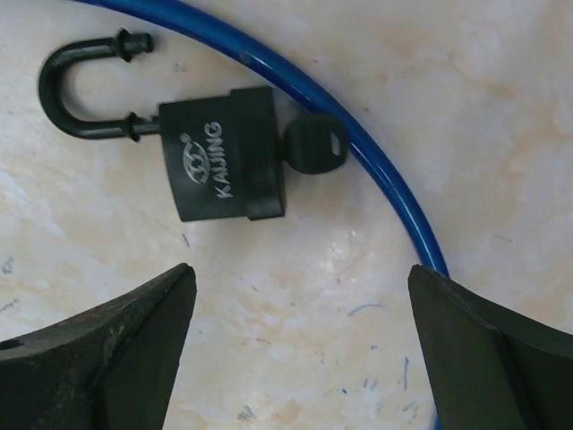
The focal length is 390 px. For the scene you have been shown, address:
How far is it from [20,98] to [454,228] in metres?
0.219

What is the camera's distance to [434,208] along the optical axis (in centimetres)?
19.9

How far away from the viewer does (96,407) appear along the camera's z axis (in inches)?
3.20

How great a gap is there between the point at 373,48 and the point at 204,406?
22.0 cm

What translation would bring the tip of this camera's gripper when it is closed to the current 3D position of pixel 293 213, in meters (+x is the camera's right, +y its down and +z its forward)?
(-0.004, -0.022, 0.050)

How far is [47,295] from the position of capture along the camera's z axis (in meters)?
0.212

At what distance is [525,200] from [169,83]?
19.0 centimetres

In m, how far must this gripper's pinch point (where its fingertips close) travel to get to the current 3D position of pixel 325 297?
0.071

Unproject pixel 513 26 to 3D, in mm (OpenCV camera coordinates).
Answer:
(106, -88, 173)

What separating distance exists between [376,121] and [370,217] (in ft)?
0.160

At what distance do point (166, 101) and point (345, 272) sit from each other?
0.122 m

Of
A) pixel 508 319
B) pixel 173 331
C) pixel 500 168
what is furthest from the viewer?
pixel 500 168

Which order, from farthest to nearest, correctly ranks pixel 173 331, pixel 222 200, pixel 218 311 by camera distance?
pixel 218 311 > pixel 222 200 > pixel 173 331

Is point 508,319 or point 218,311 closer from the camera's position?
point 508,319

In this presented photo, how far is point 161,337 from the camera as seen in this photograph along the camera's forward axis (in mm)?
115

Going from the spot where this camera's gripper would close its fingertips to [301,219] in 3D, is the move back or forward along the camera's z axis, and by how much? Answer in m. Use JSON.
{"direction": "forward", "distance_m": 0.051}

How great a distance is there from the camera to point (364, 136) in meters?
0.177

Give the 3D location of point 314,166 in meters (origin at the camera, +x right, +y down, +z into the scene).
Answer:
(0.012, -0.021, 0.167)

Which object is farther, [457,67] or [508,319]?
[457,67]

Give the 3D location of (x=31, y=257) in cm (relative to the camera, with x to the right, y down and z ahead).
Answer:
(-12.9, 2.2, 20.5)

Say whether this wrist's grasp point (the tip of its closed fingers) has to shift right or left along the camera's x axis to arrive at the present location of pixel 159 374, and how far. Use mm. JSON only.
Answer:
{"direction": "left", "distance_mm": 44}

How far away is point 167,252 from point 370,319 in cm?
11.7

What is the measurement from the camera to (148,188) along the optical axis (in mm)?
194

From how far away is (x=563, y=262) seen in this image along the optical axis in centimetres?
21.0

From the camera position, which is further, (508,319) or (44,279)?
(44,279)

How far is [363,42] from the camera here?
0.175 meters

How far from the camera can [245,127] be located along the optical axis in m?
0.160
